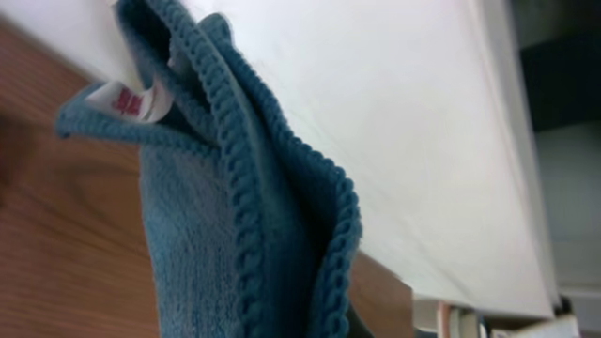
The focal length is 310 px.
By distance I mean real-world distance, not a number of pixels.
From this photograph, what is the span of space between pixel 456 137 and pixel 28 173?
1.544 feet

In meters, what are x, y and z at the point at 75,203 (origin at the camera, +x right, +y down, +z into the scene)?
(-0.228, 0.034, 0.303)

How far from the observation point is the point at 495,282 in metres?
0.92

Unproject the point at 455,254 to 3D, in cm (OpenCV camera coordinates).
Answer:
(38.8, 21.6, 76.8)

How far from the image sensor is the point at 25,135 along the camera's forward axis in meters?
0.28

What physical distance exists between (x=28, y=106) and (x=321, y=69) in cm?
28.8

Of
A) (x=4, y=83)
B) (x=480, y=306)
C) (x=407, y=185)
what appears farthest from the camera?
(x=480, y=306)

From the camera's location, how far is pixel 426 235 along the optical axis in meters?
0.69

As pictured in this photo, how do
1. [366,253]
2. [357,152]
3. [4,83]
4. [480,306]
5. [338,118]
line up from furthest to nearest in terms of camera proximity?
[480,306] → [366,253] → [357,152] → [338,118] → [4,83]

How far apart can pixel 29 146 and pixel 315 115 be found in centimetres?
29.7

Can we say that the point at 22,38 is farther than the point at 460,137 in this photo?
No

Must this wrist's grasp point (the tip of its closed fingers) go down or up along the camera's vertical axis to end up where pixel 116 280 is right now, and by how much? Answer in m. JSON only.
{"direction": "down", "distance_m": 0.084}

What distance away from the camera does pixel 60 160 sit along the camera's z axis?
0.981ft

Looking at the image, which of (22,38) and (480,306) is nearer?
(22,38)

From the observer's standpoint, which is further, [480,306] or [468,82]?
[480,306]

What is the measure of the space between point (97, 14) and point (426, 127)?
15.12 inches

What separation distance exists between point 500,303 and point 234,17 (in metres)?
1.31

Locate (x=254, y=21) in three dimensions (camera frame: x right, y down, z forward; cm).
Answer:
(-4.6, -14.2, 29.1)

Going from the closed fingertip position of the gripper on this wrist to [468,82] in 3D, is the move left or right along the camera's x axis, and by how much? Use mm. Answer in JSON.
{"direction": "right", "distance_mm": 174}

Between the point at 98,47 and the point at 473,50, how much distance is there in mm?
389

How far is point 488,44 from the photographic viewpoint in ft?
0.93

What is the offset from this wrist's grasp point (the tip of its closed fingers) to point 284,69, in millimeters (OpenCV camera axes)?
(-20, -144, 241)

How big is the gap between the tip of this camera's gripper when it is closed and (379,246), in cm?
73.0

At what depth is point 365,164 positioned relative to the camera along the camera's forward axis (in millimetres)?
475

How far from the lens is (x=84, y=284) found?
0.30 m

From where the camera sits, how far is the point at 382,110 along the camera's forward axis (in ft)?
1.21

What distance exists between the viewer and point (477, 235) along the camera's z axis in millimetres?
652
